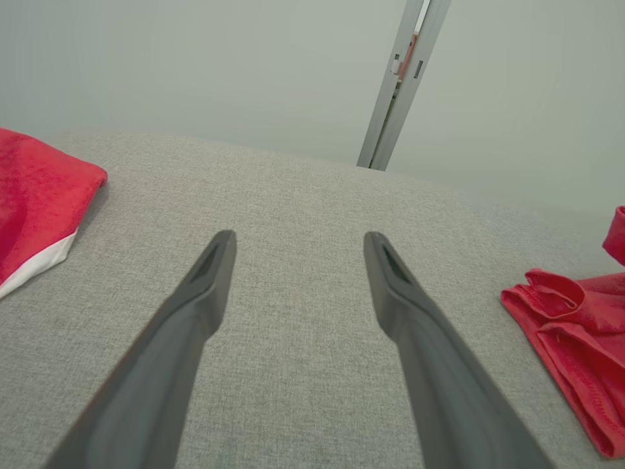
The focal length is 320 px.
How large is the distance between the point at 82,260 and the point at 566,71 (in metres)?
0.909

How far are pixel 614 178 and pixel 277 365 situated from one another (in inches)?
40.16

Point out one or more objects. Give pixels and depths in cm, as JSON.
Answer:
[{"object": "white hem", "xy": [42, 260], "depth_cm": 20.4}]

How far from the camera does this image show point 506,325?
0.264m

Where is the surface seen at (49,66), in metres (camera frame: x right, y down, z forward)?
(-0.590, -0.377, 0.642)

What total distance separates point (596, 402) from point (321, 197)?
275mm

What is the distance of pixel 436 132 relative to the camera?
750 millimetres

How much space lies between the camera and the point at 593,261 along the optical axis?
382 mm

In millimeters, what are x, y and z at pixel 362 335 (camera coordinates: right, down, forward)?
(35, 70, 227)

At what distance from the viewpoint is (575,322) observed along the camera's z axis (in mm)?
246

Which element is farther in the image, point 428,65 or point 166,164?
point 428,65

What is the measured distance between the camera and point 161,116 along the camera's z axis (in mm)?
715

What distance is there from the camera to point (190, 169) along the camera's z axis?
35.3 centimetres

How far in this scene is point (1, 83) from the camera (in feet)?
2.154

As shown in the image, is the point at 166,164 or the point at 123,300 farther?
the point at 166,164

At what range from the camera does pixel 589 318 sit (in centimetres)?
24.5

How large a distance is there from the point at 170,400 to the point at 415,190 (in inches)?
16.70

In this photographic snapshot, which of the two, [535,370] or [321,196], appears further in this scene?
[321,196]
